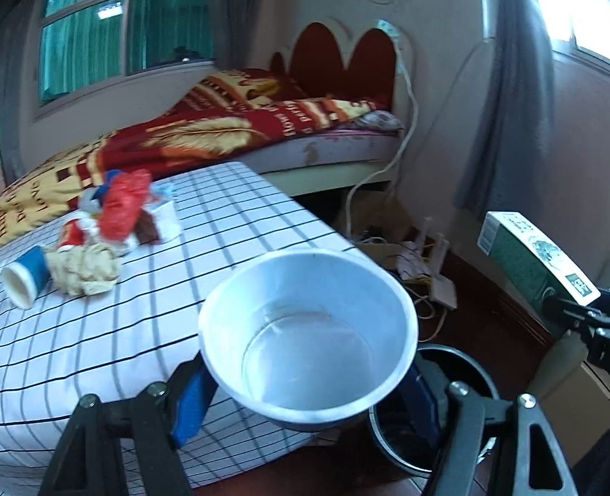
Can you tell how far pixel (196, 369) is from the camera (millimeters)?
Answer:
About 87 mm
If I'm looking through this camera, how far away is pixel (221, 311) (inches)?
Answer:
About 4.1 in
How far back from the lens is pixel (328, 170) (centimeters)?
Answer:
About 88.0 cm
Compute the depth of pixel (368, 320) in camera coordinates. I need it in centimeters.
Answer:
About 12.2 cm
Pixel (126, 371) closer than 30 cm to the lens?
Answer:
Yes
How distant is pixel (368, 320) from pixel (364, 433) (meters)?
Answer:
About 0.524 m
